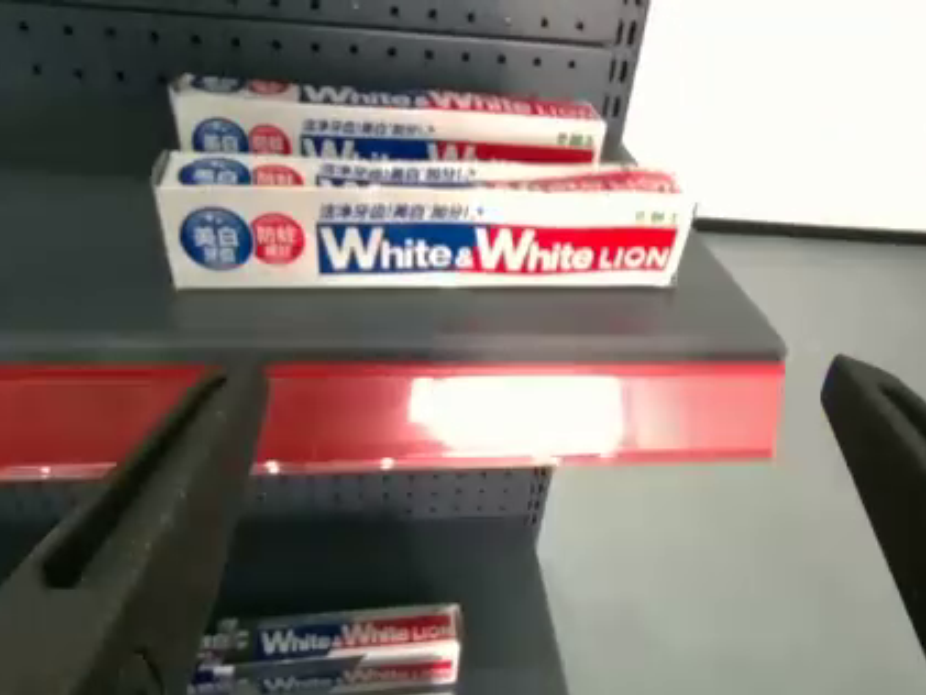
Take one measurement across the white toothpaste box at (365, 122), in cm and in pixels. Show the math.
Real size ≈ 21.2 cm
Edges: (175, 112), (603, 135)
Size in the image = √((603 − 175)² + (135 − 112)²) = 429 px
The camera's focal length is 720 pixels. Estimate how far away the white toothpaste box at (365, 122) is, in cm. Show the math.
Depth = focal length × real size / size in the image = 720 × 21.2 / 429 = 35.6 cm
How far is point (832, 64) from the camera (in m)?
2.200
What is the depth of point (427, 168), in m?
0.303
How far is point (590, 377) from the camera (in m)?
0.282
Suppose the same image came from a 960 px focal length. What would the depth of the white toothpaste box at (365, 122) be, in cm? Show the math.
Depth = focal length × real size / size in the image = 960 × 21.2 / 429 = 47.4 cm
